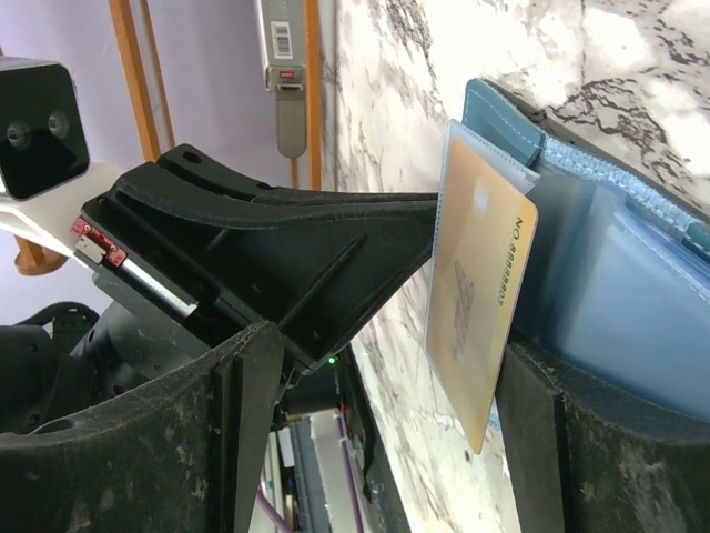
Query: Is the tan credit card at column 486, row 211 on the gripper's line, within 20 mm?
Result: No.
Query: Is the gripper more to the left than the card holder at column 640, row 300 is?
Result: Yes.
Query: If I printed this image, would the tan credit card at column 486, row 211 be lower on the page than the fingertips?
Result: No.
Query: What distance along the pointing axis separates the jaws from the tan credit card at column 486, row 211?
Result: Approximately 1.3 cm.
